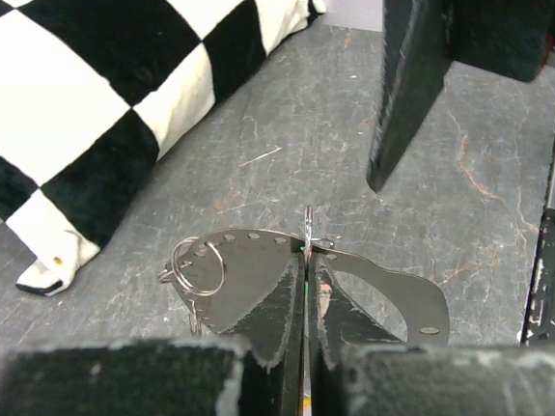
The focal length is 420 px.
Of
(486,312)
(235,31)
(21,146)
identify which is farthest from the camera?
(235,31)

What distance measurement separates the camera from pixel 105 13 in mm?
532

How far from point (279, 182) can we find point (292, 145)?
76 millimetres

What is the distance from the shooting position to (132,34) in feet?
1.786

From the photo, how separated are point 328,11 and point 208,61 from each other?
1.213ft

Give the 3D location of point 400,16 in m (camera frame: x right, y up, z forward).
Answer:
(0.046, 0.072, 0.153)

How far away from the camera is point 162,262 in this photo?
547mm

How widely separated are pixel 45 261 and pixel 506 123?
648mm

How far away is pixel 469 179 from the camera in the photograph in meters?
0.539

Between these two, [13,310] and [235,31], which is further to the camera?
[235,31]

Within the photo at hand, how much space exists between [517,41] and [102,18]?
50.8cm

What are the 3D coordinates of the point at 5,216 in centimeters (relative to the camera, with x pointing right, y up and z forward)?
(-32.9, -1.1, 53.2)

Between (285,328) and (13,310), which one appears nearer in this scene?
(285,328)

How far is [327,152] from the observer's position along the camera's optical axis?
61.3 centimetres

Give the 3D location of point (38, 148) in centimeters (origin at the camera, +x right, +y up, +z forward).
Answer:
(-27.3, 6.9, 50.1)

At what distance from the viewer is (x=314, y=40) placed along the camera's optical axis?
804mm

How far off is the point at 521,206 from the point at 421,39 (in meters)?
0.433

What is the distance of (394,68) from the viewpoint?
0.524 ft

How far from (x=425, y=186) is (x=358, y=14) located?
46.1 centimetres

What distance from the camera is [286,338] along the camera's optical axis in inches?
3.05

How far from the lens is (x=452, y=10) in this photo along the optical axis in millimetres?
169

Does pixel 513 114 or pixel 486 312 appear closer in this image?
pixel 486 312

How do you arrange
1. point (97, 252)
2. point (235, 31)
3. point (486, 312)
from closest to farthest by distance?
point (486, 312)
point (97, 252)
point (235, 31)
